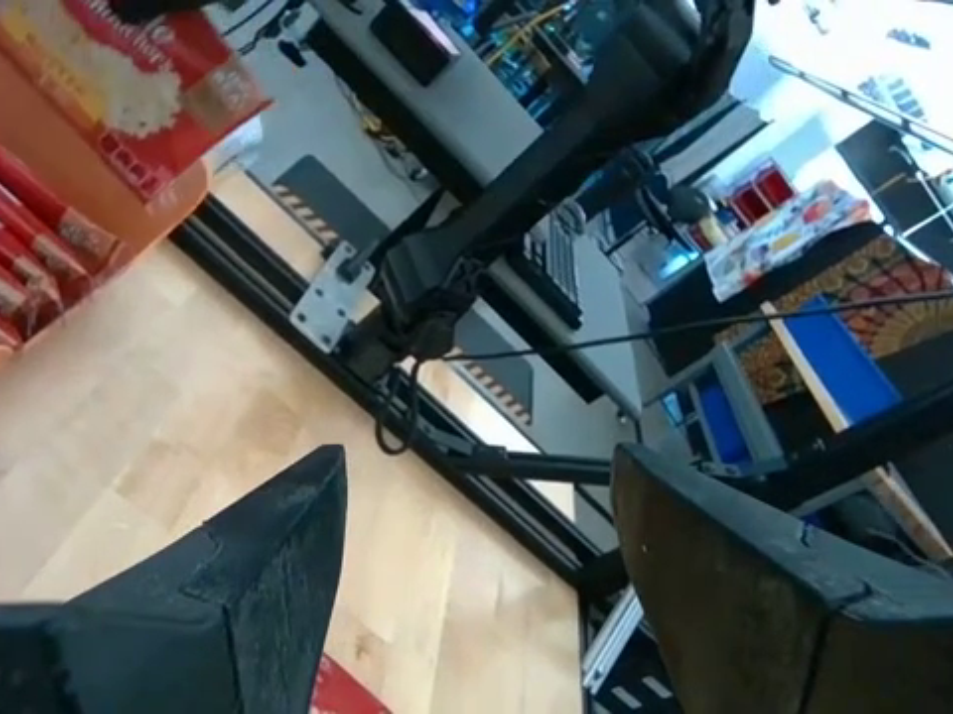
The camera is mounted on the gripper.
Q: How far are you from the popcorn bag at (x=151, y=88)? Measure from the fingertips. Tell me briefly.
A: Around 32.7cm to the popcorn bag at (x=151, y=88).
